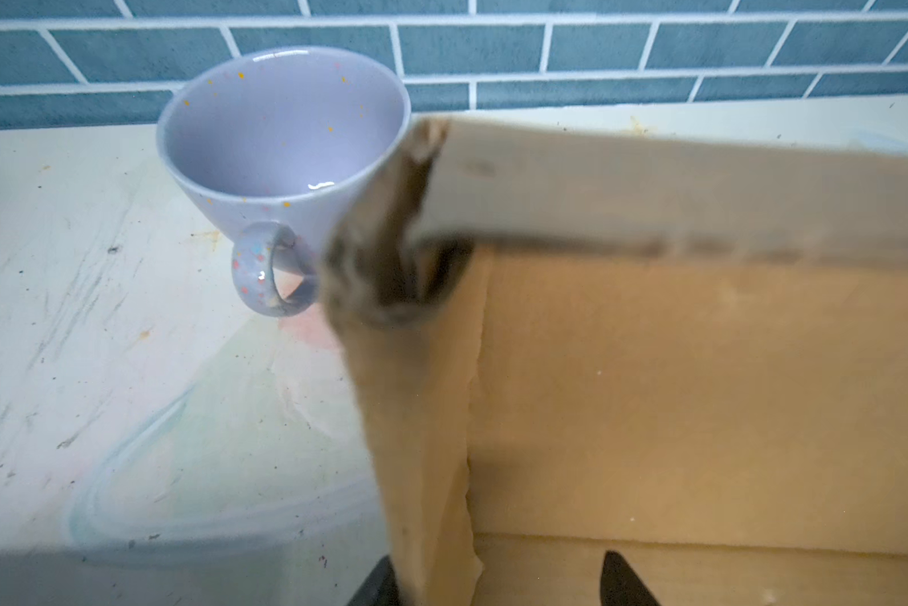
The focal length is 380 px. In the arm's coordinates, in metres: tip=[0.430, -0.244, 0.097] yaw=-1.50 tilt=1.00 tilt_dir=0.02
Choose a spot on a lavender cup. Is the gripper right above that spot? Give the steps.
Lavender cup: at (278, 132)
Where the gripper would land: (480, 580)
Offset right in the picture ≈ -0.128 m
Offset up in the picture ≈ 0.224 m
Picture right, in the arm's axes = (cos(yaw), sin(yaw)) = (cos(-1.50), sin(-1.50)) = (0.071, -0.997)
Picture up, in the arm's axes = (-sin(yaw), cos(yaw)) = (0.997, 0.071)
Move = offset right * picture right + offset up * picture up = -0.128 * (0.071, -0.997) + 0.224 * (0.997, 0.071) = (0.214, 0.144) m
Goal = tip + move = (0.430, -0.244) + (0.214, 0.144) = (0.644, -0.100) m
Length of the move = sqrt(0.214^2 + 0.144^2) = 0.258 m
Lined up (within 0.02 m)? 0.258 >= 0.02, so no
